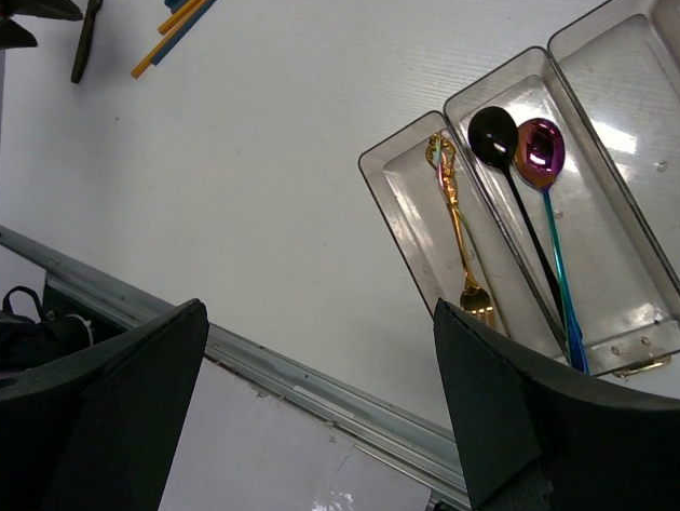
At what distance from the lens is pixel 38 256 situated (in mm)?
648

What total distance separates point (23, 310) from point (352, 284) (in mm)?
570

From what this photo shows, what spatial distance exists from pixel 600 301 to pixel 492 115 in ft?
0.585

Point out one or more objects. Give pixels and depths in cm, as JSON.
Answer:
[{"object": "iridescent spoon", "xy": [540, 138], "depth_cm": 33.6}, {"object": "black spoon", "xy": [494, 137], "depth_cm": 35.6}, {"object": "gold fork", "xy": [457, 228], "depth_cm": 38.2}]

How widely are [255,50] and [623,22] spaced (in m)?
0.337

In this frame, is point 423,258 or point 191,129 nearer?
point 423,258

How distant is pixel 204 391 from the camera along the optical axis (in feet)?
1.717

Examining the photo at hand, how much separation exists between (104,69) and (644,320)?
0.659 metres

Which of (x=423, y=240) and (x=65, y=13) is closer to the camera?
(x=423, y=240)

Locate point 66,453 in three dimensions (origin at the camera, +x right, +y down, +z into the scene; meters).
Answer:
(-0.047, 0.034, 0.071)

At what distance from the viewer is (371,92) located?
40.6 centimetres

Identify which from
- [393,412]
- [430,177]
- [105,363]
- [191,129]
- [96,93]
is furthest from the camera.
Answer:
[96,93]

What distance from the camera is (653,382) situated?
33.4 centimetres

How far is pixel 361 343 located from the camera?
434 mm

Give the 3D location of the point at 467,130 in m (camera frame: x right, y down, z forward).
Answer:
(0.111, -0.108, 0.367)

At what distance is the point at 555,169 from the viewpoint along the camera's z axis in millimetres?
336

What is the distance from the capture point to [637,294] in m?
0.332

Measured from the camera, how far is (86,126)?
0.571 meters
